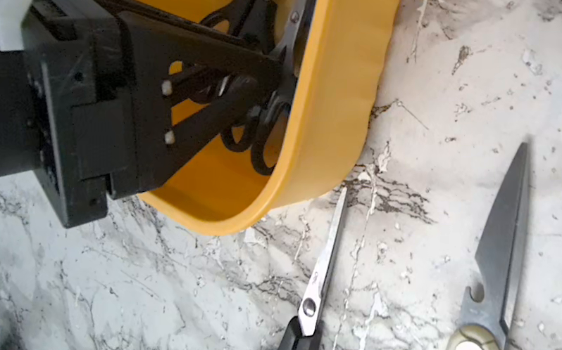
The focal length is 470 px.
Between the surface at (120, 16) and the surface at (162, 330), the nearer to the camera turns out to be the surface at (120, 16).
Looking through the camera, the surface at (116, 293) is about 40.3 cm away.
The Euclidean distance from the surface at (417, 230) to the surface at (162, 330) measures 20.9 cm.
Comparing how far the surface at (525, 266) and the surface at (417, 230) are from the camera, the nearer is the surface at (525, 266).
The surface at (82, 187) is at a depth of 19.4 cm.
The camera is separated from the surface at (333, 307) by 26.0 cm.
